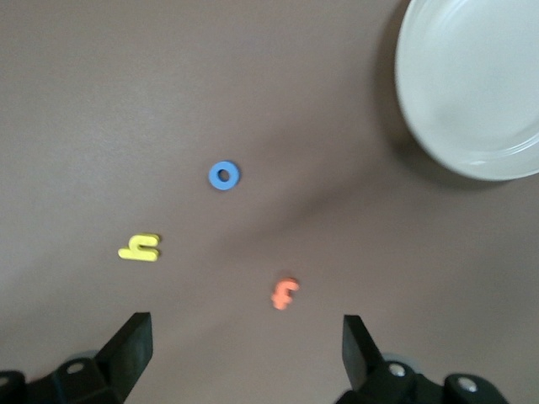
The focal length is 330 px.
**Question:** how far to strafe and how far to raise or lower to aim at the plate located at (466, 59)
Give it in metres. A rough figure will do.
**Answer:** Needs 0.18 m right and 0.17 m up to point at the plate.

**Question:** How far in the gripper's pointing direction does the plate lie beyond the fingertips in metres? A rough figure will do.
**Answer:** 0.13 m forward.

